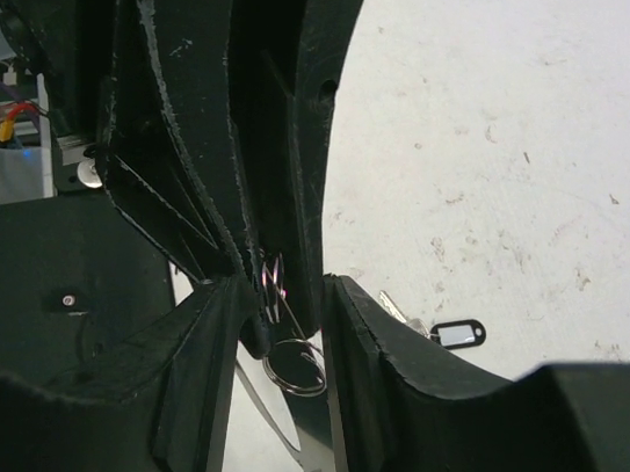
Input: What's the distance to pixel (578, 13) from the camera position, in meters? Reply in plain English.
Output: Looking through the camera, pixel (578, 13) is about 0.578 meters away.
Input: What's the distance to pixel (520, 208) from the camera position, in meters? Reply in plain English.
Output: Looking through the camera, pixel (520, 208) is about 0.473 meters away.
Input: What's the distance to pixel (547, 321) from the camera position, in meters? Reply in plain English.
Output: Looking through the camera, pixel (547, 321) is about 0.439 meters away.
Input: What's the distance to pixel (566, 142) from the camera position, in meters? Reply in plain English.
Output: Looking through the camera, pixel (566, 142) is about 0.510 meters away.
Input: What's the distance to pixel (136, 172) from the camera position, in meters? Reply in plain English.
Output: Looking through the camera, pixel (136, 172) is about 0.156 meters away.
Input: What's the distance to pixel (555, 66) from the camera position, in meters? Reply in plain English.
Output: Looking through the camera, pixel (555, 66) is about 0.542 meters away.
